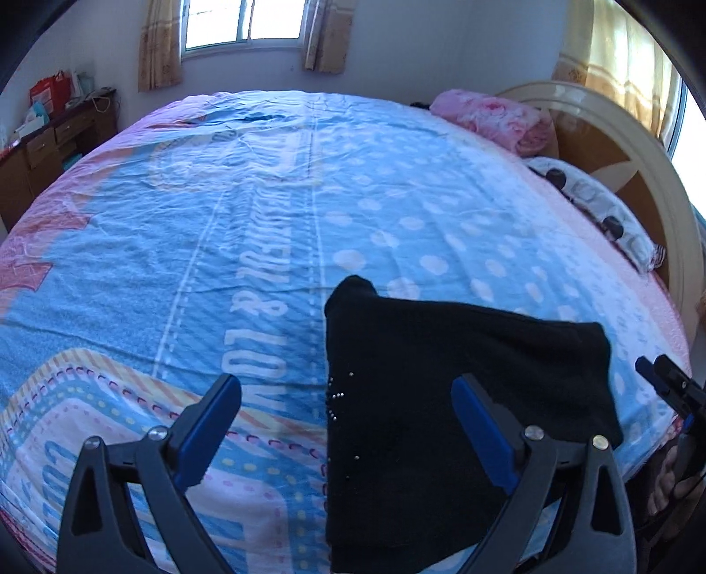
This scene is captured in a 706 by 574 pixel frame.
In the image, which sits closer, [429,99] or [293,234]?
[293,234]

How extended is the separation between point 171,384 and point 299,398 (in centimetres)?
8.7

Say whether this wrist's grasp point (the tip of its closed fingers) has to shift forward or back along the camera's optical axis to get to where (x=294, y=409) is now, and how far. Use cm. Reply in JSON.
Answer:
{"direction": "forward", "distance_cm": 2.6}

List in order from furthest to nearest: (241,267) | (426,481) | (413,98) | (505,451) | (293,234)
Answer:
(413,98)
(293,234)
(241,267)
(426,481)
(505,451)

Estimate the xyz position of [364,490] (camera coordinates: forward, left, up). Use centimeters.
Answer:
(11.0, -1.0, -9.3)

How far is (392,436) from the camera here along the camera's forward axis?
0.125 m

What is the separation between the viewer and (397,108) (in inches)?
37.61

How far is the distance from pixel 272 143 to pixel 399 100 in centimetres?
195.5

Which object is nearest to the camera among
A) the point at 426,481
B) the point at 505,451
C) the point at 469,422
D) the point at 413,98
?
the point at 505,451

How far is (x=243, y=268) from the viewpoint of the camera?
0.226 m

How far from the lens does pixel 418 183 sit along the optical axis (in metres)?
0.394

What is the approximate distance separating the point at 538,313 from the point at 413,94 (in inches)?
89.54

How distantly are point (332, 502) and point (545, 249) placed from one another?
1.513 ft

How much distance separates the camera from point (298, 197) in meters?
0.317

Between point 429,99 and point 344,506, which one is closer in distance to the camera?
point 344,506

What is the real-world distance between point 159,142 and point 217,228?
1.214 feet

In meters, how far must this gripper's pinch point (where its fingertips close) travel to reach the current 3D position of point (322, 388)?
0.046

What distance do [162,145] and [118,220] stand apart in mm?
264

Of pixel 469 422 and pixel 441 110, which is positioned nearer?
pixel 469 422

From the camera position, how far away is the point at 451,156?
0.549 metres

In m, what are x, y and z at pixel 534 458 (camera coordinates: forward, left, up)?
(0.052, -0.053, -0.043)

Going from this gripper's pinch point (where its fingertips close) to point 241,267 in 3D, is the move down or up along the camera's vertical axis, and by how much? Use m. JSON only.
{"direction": "up", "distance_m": 0.065}

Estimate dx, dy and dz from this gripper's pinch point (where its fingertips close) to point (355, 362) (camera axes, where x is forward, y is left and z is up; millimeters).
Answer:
(15, -6, 1)

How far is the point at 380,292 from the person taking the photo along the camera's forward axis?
0.774 ft

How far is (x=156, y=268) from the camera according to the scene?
211mm

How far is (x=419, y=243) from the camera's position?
290mm

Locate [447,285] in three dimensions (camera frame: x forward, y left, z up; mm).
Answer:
(255, -102, 17)
